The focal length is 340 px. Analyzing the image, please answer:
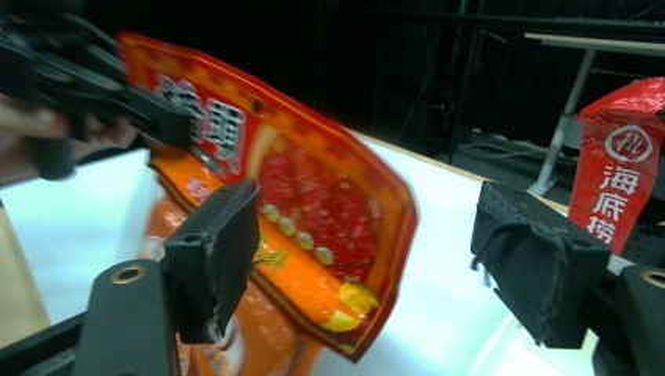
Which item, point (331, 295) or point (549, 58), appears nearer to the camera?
point (331, 295)

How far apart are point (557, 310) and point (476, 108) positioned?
93.17 inches

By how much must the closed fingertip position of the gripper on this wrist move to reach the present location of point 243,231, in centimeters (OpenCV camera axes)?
(-3.0, 0.4, -2.8)

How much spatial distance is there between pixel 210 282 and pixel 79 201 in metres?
0.501

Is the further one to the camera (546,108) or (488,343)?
(546,108)

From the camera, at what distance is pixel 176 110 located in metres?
0.182

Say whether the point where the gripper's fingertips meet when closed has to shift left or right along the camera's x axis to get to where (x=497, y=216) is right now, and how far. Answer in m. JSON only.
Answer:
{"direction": "right", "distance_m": 0.035}

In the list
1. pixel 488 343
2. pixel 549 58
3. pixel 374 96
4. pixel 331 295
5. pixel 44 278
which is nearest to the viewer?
pixel 331 295

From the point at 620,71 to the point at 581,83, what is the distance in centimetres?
28.1

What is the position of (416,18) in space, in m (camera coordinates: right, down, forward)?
(0.303, -0.607, 1.214)

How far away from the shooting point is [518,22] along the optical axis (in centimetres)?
100.4

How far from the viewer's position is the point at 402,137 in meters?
1.754

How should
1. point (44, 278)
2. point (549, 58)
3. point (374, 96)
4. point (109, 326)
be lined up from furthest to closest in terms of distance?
point (549, 58) → point (374, 96) → point (44, 278) → point (109, 326)

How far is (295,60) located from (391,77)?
461 mm

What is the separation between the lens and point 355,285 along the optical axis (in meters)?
0.147

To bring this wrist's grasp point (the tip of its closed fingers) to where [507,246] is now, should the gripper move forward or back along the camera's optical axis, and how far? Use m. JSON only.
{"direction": "back", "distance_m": 0.027}

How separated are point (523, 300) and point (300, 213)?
3.84 inches

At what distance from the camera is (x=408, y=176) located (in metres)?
0.521

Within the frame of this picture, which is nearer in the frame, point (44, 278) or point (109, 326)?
point (109, 326)

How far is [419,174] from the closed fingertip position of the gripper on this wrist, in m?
0.432

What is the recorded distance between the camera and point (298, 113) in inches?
5.64

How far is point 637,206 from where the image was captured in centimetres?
22.3

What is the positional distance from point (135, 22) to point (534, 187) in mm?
1785

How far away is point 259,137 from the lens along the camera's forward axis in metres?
0.160

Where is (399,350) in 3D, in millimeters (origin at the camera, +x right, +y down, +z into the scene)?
(55, 132, 275)

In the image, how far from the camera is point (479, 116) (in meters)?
2.210

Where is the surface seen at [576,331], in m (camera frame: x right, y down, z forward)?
(0.052, 0.030, 0.072)
